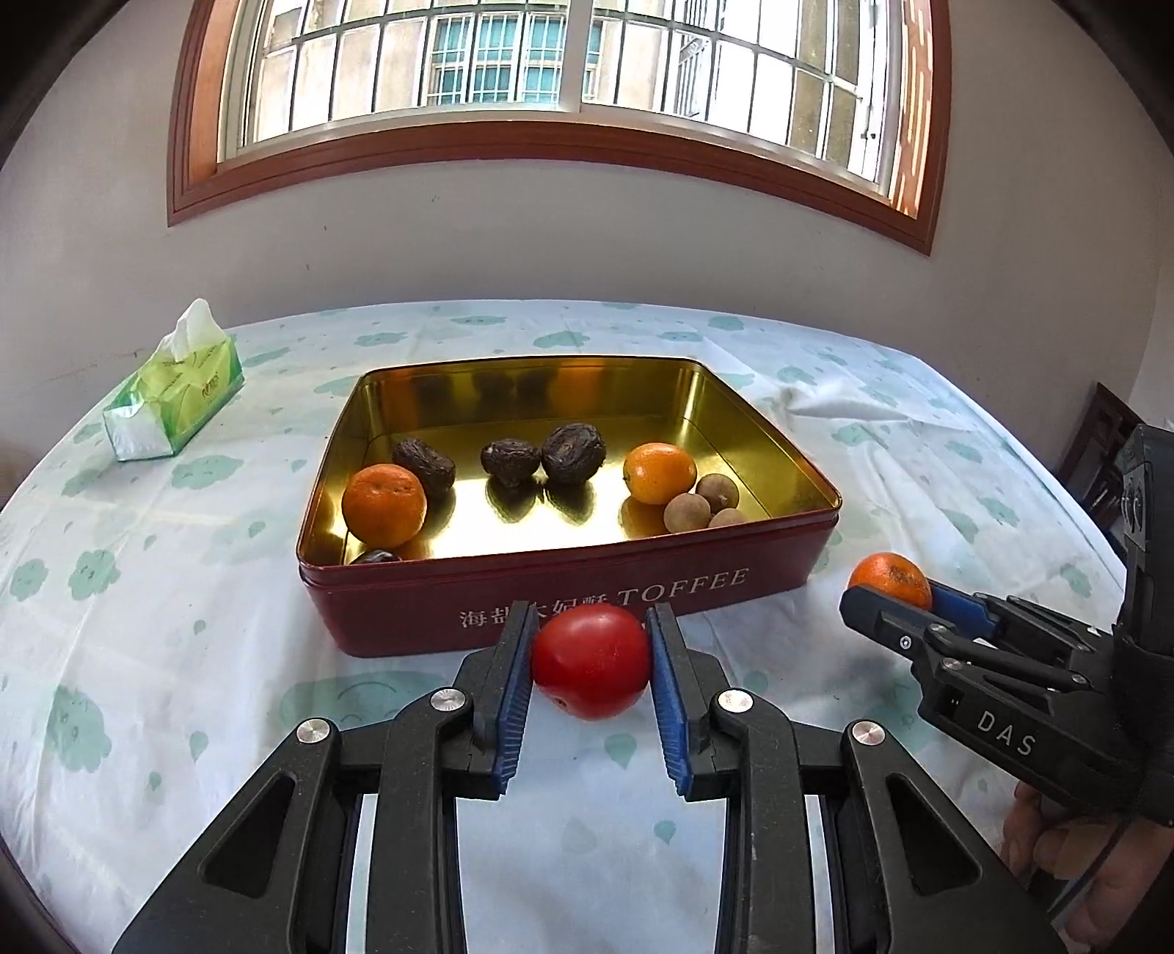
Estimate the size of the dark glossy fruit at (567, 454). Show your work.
Actual size ≈ 3.6 cm
Endpoints: (541, 454), (605, 454)
Apparent size = 605 − 541 = 64 px
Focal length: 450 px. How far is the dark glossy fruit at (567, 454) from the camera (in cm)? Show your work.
Distance from the camera = focal length × actual size / apparent size = 450 × 3.6 / 64 = 25.3 cm
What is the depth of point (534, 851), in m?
0.111
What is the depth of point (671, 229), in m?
0.637
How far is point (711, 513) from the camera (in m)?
0.229
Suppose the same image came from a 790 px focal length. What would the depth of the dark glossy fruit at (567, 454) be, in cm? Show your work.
Distance from the camera = focal length × actual size / apparent size = 790 × 3.6 / 64 = 44.4 cm
